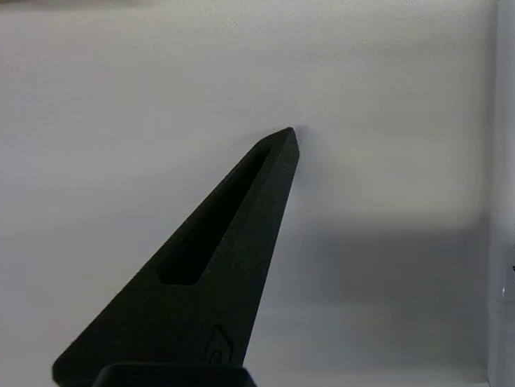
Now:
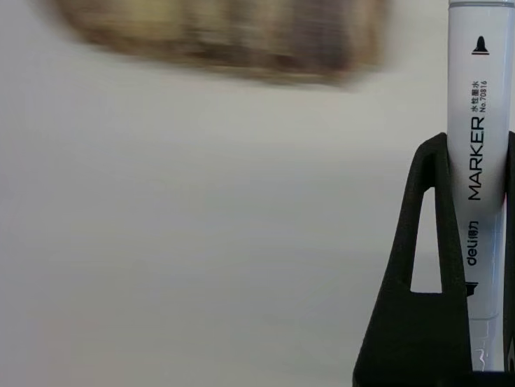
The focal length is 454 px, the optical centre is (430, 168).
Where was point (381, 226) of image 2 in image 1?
hidden
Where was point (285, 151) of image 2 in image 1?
[59, 131]
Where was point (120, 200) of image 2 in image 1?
out of view
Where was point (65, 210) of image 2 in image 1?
out of view
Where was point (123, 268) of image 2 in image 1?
out of view
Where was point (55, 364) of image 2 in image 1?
out of view
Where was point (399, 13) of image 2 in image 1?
out of view
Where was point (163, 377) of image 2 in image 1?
out of view
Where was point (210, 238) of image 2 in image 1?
out of view
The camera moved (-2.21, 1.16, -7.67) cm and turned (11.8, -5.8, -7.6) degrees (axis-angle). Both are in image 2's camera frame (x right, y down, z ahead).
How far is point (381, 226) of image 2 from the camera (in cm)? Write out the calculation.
Same point in image 1: hidden, so can't triangulate
Depth by eye ≈ 20.5 cm
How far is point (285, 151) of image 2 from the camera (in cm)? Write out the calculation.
Same point in image 1: (59, 131)
Lens distortion: small
With the camera's turn undone = (59, 131) rotated by (-11.8, 5.8, 7.6) degrees = (133, 182)
Parallax in x = 133 − 285 = -152 px
Pixels from centre = 133 − 430 = -297 px
Depth = (focal length × move right − pixels from centre × move ahead) ÷ parallax = (454 × (-2.21) − (-297) × (-7.67)) ÷ (-152) = (-1003.34 − 2277.99) ÷ (-152) = -3281.33 ÷ (-152) = 21.6 cm
